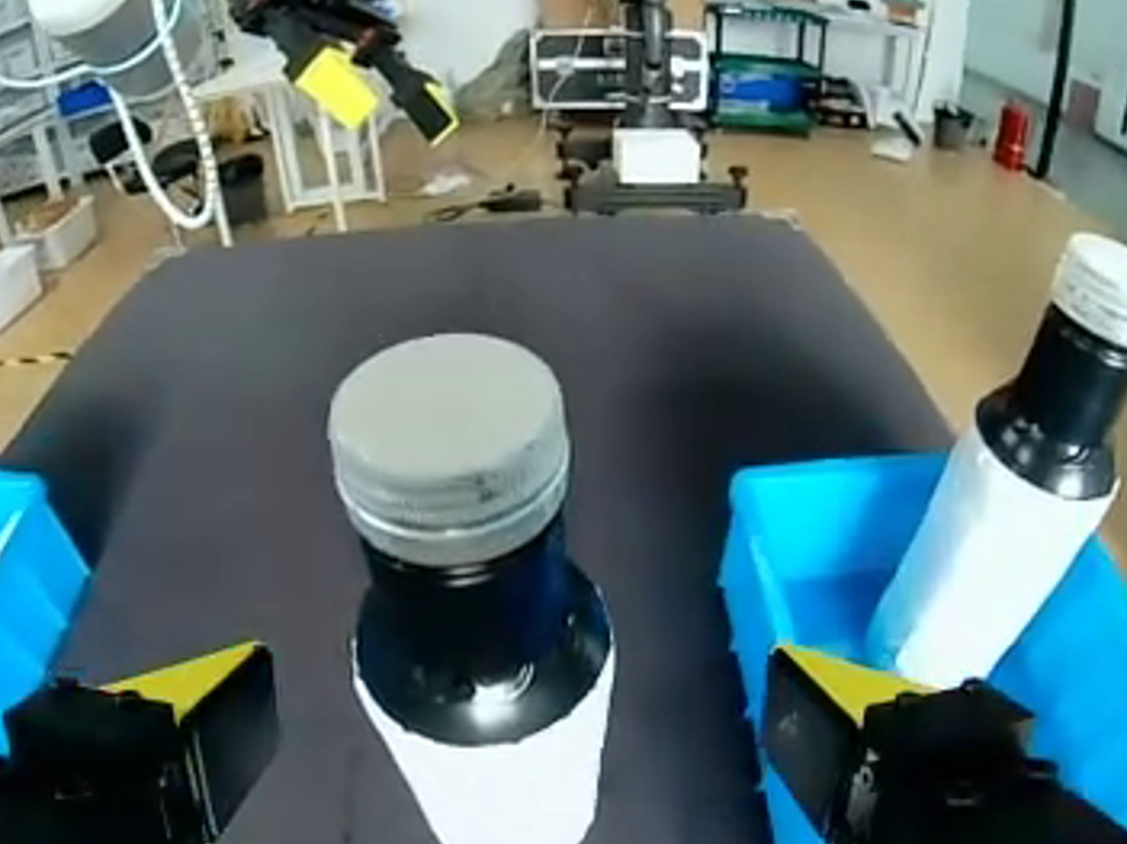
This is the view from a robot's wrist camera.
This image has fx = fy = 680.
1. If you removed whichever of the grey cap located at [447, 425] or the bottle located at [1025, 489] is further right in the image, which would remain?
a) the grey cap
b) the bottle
a
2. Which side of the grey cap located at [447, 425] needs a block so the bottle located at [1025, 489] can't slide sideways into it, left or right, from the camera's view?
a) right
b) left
a
